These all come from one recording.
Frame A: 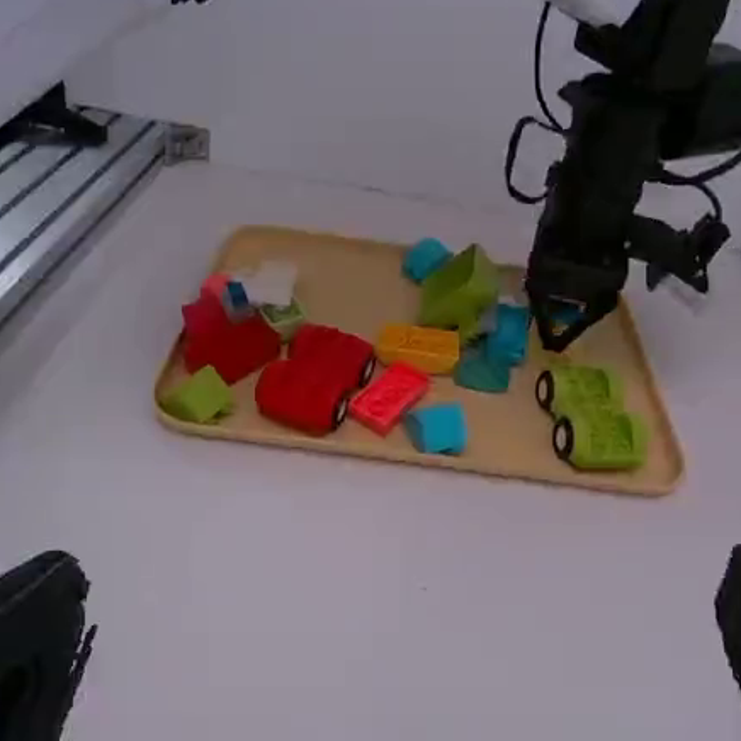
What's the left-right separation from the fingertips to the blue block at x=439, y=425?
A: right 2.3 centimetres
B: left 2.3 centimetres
A
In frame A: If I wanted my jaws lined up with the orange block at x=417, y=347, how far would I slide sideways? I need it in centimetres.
right 0.9 centimetres
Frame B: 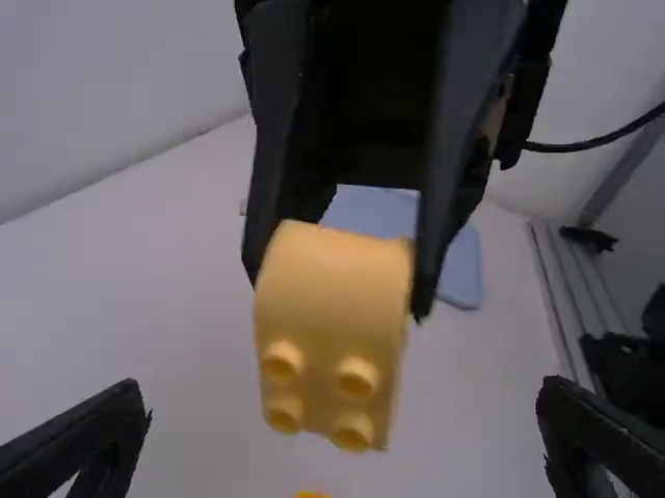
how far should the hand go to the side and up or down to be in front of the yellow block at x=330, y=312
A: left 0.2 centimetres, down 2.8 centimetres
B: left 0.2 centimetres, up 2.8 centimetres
B
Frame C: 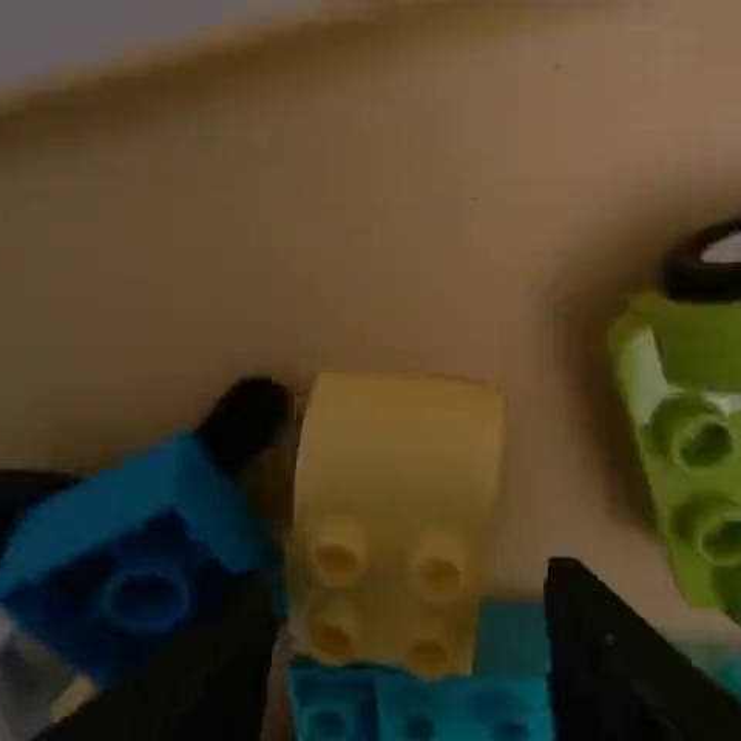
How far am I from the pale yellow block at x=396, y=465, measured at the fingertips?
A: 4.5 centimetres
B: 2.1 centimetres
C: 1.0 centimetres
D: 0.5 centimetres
B
